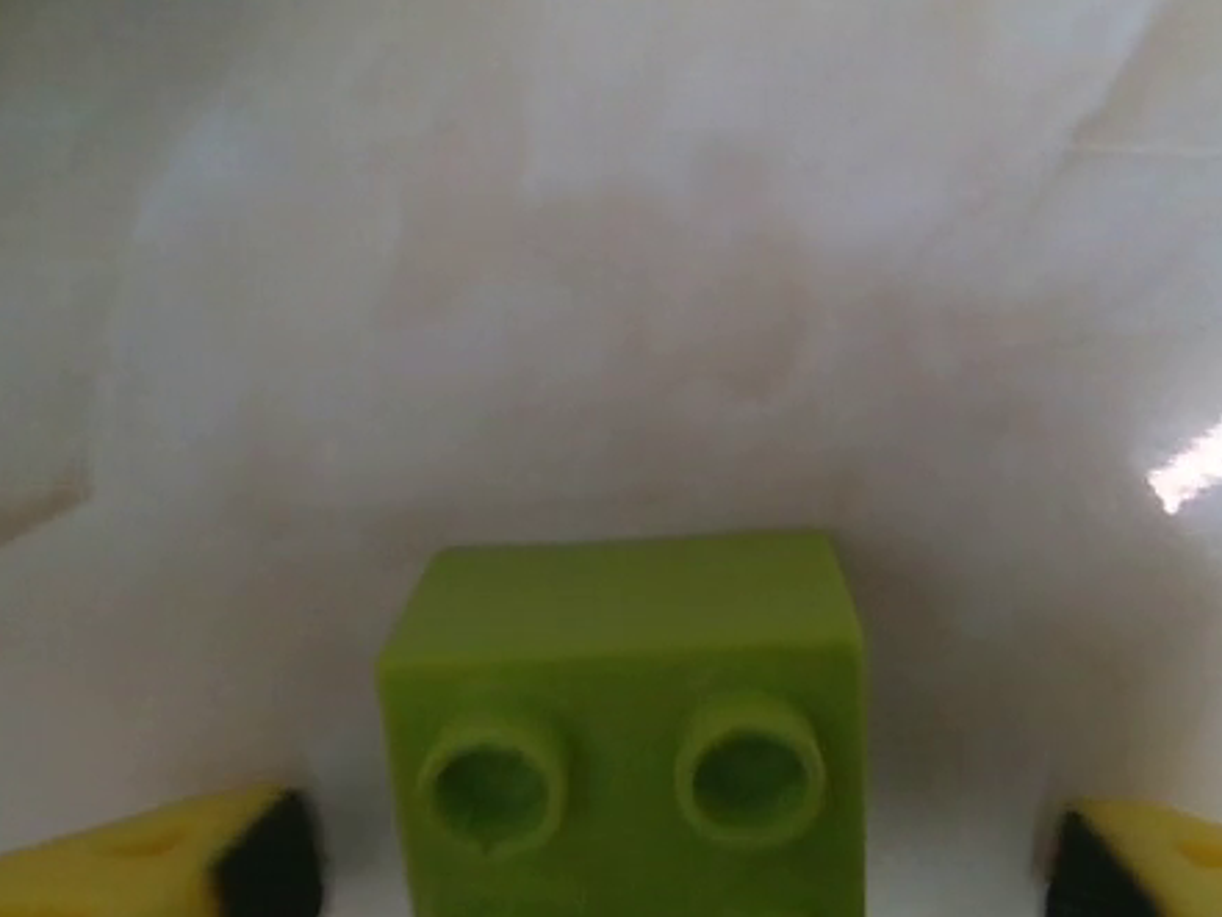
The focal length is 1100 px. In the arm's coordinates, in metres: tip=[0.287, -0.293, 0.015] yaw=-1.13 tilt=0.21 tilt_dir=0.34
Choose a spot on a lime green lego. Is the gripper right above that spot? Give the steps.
Lime green lego: at (624, 718)
Going straight down, the gripper lands at: (680, 847)
Offset right in the image ~ -0.004 m
Offset up in the image ~ 0.022 m
Image right, in the arm's axes = (cos(yaw), sin(yaw)) = (cos(-1.13), sin(-1.13)) = (0.427, -0.904)
Image up, in the arm's axes = (-sin(yaw), cos(yaw)) = (0.904, 0.427)
Move = offset right * image right + offset up * image up = -0.004 * (0.427, -0.904) + 0.022 * (0.904, 0.427) = (0.018, 0.013) m
Target = tip + move = (0.287, -0.293) + (0.018, 0.013) = (0.305, -0.280) m
Distance to move = sqrt(0.018**2 + 0.013**2) = 0.022 m
Lined up (within 0.02 m)? 0.022 >= 0.02, so no
